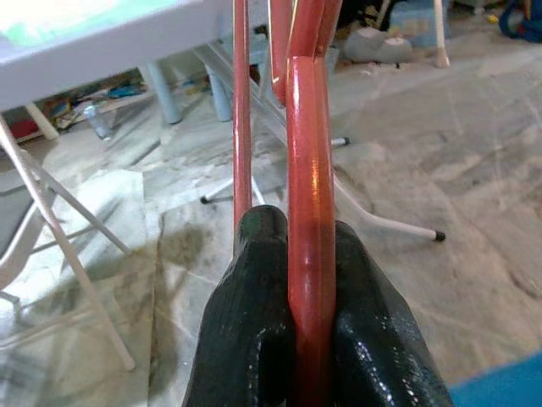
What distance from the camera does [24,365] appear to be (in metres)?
0.941

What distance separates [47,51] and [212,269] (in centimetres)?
80.2

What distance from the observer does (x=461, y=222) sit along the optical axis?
96.2cm

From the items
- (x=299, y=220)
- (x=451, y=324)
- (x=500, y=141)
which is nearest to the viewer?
(x=299, y=220)

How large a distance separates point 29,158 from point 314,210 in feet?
3.097

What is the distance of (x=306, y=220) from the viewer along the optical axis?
0.061 metres

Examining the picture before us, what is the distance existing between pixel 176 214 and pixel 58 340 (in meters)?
0.523

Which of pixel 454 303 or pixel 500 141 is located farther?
pixel 500 141

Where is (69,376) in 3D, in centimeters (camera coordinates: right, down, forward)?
(-54.0, 44.9, 88.9)

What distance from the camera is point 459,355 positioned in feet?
2.436

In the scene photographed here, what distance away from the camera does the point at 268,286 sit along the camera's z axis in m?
0.062

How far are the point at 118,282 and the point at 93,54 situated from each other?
0.913 metres

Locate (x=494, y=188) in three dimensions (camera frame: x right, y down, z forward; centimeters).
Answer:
(65.5, -4.6, 102.1)

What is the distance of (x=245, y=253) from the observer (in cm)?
7.0

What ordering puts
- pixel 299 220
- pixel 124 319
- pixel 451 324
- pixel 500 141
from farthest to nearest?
1. pixel 500 141
2. pixel 124 319
3. pixel 451 324
4. pixel 299 220

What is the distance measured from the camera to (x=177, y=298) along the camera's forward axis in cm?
98.8

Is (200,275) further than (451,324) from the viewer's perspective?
Yes

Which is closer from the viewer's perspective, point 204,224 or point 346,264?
point 346,264

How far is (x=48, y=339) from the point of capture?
0.983m

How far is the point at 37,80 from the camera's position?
324 mm

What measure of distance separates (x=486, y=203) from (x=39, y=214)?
1.171 metres

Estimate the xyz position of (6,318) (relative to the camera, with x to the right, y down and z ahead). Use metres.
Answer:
(-0.856, 0.363, 1.081)

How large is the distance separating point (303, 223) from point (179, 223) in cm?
121.5
